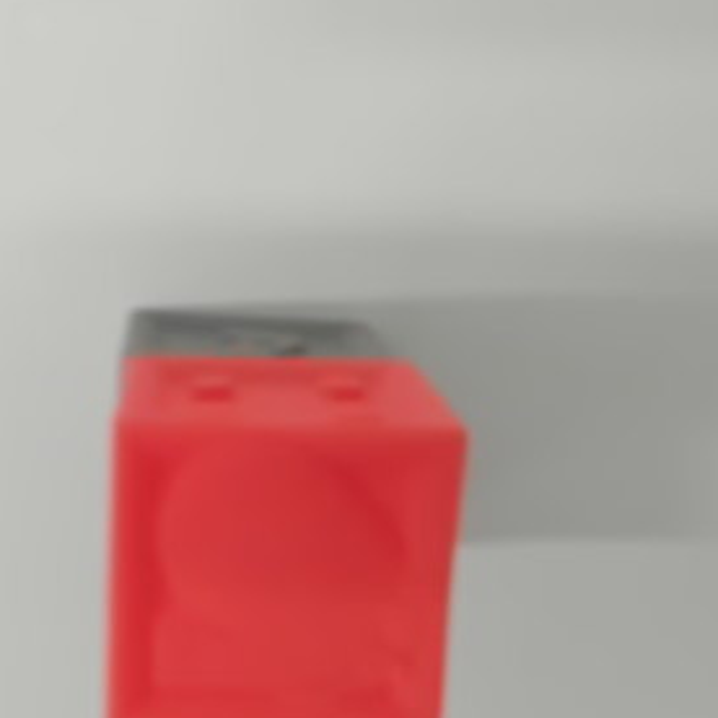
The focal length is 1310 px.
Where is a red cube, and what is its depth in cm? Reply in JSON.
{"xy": [291, 460], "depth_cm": 19.8}
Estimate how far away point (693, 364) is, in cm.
30.1
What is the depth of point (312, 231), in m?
0.293
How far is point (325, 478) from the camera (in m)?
0.199
